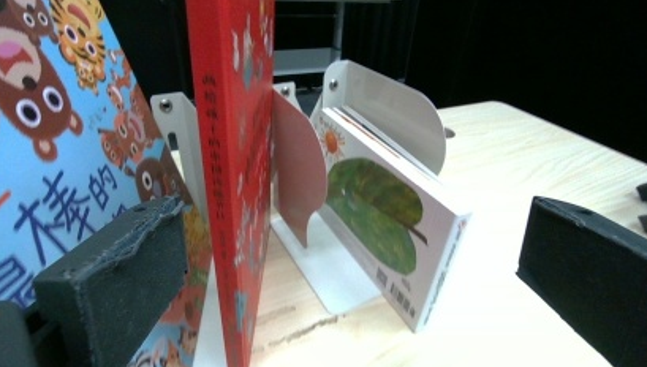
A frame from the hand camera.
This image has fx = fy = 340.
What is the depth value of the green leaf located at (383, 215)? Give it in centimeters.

It's 27.9cm away.

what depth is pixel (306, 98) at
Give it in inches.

It's 100.9in away.

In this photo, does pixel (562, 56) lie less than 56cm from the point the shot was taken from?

No

